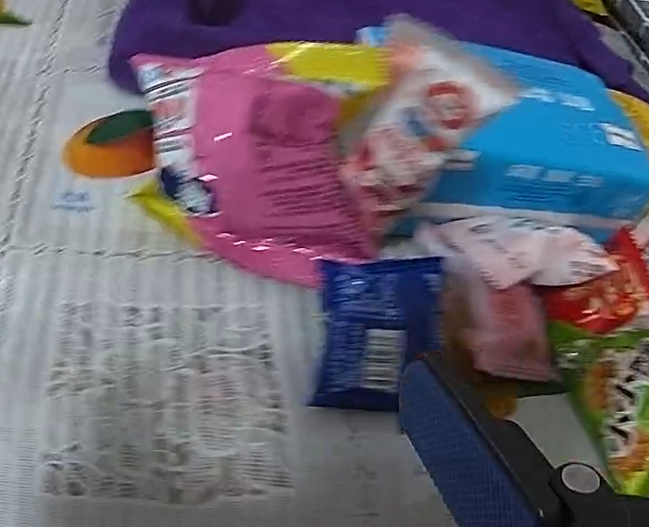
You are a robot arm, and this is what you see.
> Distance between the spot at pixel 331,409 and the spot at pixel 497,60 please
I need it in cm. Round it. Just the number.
18
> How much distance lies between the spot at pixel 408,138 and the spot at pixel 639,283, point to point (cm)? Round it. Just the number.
16
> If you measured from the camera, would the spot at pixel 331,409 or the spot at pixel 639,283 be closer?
spot at pixel 331,409
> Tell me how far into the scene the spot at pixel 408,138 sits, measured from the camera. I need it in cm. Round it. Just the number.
16
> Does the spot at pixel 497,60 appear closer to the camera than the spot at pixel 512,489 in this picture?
no
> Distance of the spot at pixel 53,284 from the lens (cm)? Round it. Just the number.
19
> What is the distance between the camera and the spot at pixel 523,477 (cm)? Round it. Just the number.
8
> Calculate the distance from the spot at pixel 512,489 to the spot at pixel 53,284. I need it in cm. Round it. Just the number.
17
